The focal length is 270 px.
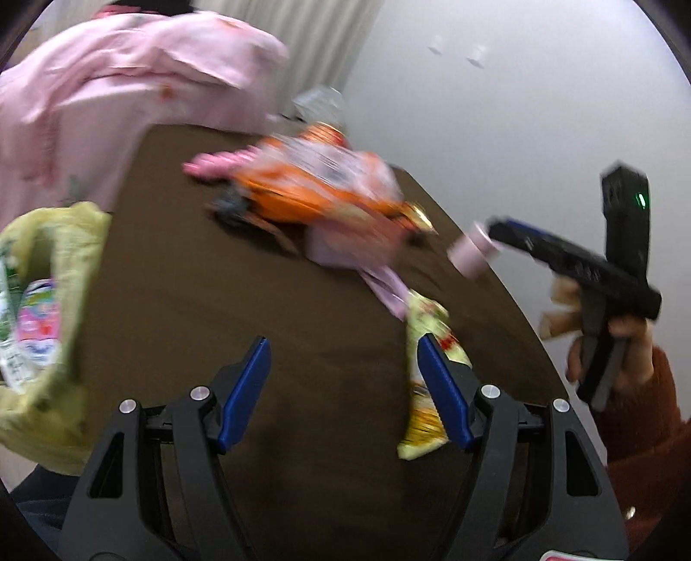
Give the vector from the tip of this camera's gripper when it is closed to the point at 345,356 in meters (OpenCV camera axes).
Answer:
(0.003, 0.022, 0.052)

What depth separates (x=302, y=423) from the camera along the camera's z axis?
137 mm

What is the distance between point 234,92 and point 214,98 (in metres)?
0.033

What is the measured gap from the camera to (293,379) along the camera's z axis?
0.155 m

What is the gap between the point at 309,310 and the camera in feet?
0.642

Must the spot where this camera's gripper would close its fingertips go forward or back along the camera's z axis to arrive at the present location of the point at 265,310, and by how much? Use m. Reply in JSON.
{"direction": "forward", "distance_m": 0.049}

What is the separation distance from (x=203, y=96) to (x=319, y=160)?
10.19 inches

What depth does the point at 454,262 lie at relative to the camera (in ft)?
1.188

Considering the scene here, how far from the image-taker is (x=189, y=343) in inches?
5.45

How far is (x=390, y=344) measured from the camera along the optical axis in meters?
0.208

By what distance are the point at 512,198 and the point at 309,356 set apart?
838 mm

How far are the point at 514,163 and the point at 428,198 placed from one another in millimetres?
466

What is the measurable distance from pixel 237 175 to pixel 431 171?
102.2 centimetres

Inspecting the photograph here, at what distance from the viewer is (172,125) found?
287 millimetres

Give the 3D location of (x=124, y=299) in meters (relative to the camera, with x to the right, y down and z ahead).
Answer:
(-0.144, 0.016, 0.131)

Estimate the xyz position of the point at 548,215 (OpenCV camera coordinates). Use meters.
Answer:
(0.607, -0.178, 0.596)

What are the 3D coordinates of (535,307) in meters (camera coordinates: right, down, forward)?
(0.583, 0.097, 0.646)

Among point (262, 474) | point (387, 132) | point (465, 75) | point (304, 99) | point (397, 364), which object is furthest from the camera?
point (304, 99)

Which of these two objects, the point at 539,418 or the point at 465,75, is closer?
the point at 539,418

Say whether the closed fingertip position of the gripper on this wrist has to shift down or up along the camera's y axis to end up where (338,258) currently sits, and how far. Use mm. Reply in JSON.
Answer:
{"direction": "up", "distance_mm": 50}

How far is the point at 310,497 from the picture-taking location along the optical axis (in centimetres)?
10.7

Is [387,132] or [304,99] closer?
[387,132]

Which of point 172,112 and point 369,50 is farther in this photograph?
point 369,50

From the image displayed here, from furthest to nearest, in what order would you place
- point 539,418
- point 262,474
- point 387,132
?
point 387,132 > point 262,474 > point 539,418

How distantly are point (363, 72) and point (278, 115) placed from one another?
0.804 metres

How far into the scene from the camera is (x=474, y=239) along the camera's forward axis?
335 mm

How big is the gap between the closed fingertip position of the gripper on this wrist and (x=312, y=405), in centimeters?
5.1
